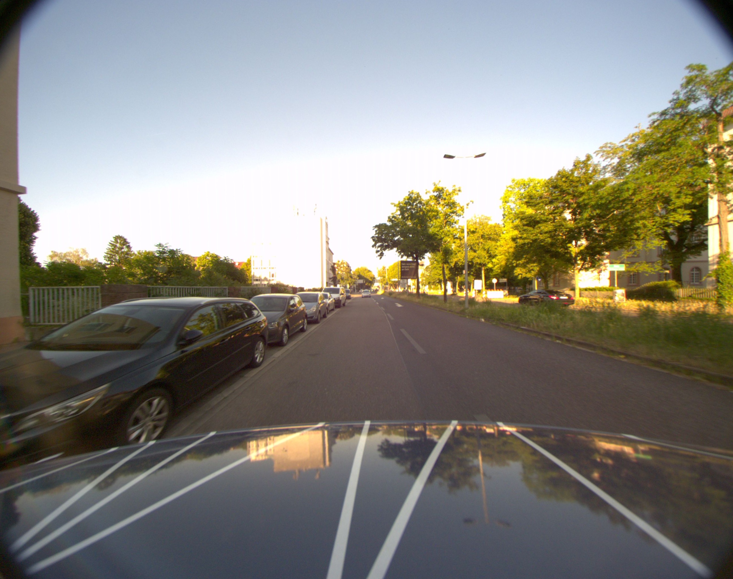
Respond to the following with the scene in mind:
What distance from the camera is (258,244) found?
78851 mm

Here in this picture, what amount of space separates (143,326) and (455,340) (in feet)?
24.0

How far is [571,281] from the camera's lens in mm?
34691

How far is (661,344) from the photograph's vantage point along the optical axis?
185 inches

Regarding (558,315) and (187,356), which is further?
(558,315)

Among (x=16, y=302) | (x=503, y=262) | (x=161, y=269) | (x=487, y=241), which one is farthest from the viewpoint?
(x=487, y=241)

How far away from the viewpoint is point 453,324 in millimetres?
11132

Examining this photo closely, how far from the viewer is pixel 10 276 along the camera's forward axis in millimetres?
7055

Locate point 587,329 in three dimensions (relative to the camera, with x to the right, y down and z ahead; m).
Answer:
(6.17, 1.04, 7.24)

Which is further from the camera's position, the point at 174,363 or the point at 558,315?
the point at 558,315

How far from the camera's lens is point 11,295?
23.2ft

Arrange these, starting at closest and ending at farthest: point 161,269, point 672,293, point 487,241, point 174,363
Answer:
point 174,363, point 672,293, point 161,269, point 487,241

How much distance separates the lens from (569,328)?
23.8 feet

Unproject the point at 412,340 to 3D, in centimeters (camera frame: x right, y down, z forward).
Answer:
(139, 150, 808)

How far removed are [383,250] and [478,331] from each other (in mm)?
24075

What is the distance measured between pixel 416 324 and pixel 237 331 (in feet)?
26.8

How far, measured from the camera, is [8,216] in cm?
701

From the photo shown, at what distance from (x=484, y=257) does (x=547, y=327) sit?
41.1 metres

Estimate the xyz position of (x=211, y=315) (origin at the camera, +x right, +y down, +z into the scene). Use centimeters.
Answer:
(-251, 38, 413)

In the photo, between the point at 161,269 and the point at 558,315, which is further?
the point at 161,269

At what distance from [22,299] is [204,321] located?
26.6 ft

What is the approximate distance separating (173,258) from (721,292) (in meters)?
41.2

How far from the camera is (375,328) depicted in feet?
35.4
